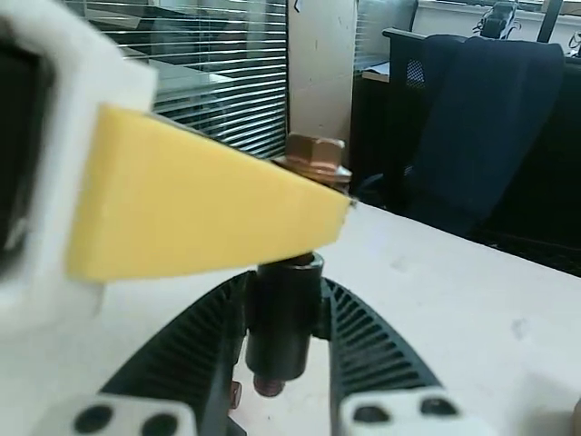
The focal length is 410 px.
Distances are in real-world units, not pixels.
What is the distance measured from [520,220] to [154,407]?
0.674m

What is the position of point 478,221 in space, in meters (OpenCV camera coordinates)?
(0.221, 0.004, 0.506)

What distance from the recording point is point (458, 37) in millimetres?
492

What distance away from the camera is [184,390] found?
81 millimetres

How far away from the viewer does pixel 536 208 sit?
2.004 ft

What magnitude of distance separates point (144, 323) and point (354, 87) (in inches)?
54.05

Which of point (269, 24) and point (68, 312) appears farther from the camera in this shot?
point (269, 24)

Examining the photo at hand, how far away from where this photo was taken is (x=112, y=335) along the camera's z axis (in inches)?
11.20

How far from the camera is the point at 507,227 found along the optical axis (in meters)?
0.653

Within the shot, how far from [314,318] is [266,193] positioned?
0.056 meters

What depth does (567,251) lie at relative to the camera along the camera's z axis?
0.648 metres

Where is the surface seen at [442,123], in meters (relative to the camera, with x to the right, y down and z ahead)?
(0.174, -0.114, 0.499)

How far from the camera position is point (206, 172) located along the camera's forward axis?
2.65 inches

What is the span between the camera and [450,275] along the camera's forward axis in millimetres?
399

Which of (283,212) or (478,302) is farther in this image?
(478,302)

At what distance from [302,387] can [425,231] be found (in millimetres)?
267

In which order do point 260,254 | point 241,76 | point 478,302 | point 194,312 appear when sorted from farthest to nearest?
1. point 241,76
2. point 478,302
3. point 194,312
4. point 260,254

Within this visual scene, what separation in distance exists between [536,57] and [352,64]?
1.049 meters

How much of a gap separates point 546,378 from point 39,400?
33.6 centimetres

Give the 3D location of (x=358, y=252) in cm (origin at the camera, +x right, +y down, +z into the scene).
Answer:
(6.0, 3.5, 41.5)

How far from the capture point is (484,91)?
46.4 centimetres

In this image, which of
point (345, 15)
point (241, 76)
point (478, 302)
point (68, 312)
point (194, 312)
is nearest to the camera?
point (68, 312)

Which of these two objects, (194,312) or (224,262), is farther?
(194,312)
